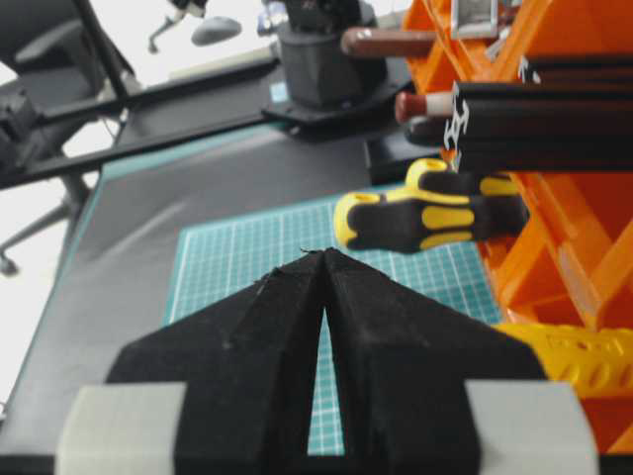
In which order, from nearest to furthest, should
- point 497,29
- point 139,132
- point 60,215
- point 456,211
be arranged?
point 497,29 < point 456,211 < point 139,132 < point 60,215

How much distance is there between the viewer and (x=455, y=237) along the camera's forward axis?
30.0 centimetres

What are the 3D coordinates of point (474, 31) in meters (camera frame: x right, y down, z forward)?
(0.065, -0.087, 0.259)

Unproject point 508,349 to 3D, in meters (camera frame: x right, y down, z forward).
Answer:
(0.023, 0.012, 0.077)

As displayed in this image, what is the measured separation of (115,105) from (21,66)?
1040 mm

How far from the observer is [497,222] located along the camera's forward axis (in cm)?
29.8

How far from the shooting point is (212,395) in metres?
0.069

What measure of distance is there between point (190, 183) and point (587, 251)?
598 millimetres

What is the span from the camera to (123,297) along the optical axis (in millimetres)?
596

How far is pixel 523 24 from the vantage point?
207 mm

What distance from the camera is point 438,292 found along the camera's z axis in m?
0.504

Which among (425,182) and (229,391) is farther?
(425,182)

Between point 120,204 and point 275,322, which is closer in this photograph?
point 275,322

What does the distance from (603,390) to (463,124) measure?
0.385 ft

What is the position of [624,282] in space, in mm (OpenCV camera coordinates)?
(66, 8, 136)

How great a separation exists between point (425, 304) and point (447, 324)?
0.012 meters

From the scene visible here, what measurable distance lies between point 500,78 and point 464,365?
0.531ft

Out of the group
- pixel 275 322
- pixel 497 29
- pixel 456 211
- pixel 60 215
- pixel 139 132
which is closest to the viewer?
pixel 275 322

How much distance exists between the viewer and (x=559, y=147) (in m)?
0.173

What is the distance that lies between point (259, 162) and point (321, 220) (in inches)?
5.55

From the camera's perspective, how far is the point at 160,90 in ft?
2.971

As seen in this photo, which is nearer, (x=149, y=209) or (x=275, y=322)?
(x=275, y=322)

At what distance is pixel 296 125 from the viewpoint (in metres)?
0.752
